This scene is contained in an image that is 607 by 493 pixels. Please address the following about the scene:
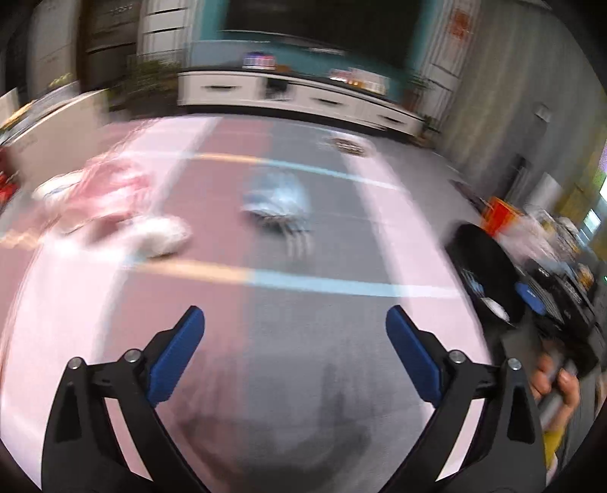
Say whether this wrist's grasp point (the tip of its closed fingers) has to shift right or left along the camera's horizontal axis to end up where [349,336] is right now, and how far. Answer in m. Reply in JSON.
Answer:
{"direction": "right", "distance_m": 0.047}

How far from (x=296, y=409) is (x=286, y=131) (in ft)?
1.557

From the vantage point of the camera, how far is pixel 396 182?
397mm

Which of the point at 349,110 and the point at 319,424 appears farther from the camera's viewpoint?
the point at 349,110

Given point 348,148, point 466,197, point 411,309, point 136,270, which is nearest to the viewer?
point 136,270

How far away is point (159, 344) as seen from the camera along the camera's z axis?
2.91 inches

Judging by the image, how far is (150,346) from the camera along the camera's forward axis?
7.2cm

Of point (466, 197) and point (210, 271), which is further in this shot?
point (466, 197)

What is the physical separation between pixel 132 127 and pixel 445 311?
2.113ft

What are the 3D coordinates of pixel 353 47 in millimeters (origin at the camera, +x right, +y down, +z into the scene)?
(514, -1698, 1432)

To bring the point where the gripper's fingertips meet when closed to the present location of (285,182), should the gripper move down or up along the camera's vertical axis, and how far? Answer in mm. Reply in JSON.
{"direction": "up", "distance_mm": 101}

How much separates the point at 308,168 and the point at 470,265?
0.382m

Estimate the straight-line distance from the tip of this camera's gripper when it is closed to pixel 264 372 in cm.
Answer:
6.6

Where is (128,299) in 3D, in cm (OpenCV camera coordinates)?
(-14.3, 4.7, 16.1)

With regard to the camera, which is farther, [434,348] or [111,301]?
[111,301]

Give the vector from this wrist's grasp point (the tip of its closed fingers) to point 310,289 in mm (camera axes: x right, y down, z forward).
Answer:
(15, 6, 79)

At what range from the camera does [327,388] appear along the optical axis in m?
0.151

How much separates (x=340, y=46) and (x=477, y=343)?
219.1 cm

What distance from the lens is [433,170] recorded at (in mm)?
1730

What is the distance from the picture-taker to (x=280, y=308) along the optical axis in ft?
0.625

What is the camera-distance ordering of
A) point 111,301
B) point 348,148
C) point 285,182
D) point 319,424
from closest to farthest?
1. point 319,424
2. point 111,301
3. point 285,182
4. point 348,148

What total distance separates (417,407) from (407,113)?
2260mm

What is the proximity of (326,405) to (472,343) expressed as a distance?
0.190 meters

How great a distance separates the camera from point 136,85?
1.228 meters

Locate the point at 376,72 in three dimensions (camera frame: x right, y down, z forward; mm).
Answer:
(759, -1579, 1616)

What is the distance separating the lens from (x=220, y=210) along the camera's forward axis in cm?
25.5

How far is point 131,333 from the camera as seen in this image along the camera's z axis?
0.143 meters
